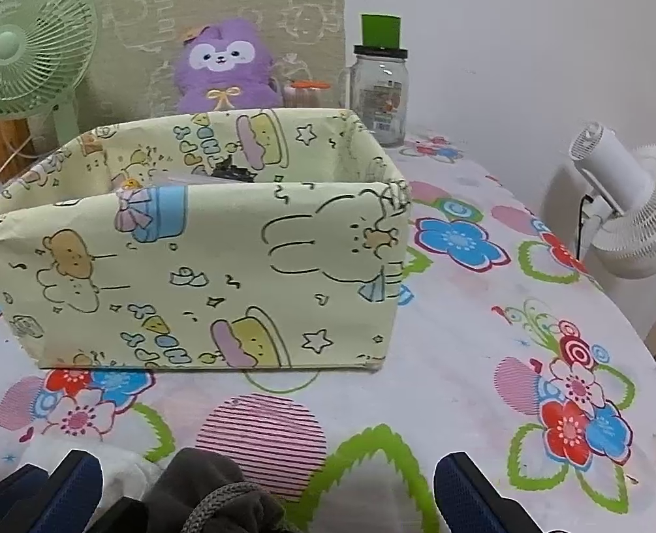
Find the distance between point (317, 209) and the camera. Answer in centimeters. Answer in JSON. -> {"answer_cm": 14.1}
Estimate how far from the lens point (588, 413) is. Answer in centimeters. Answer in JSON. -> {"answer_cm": 17.6}
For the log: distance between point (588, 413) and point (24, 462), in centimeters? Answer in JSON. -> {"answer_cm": 28.9}
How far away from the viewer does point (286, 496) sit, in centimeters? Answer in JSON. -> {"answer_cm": 13.7}
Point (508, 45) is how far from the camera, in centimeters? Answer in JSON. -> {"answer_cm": 58.8}
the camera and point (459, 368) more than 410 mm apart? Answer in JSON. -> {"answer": false}
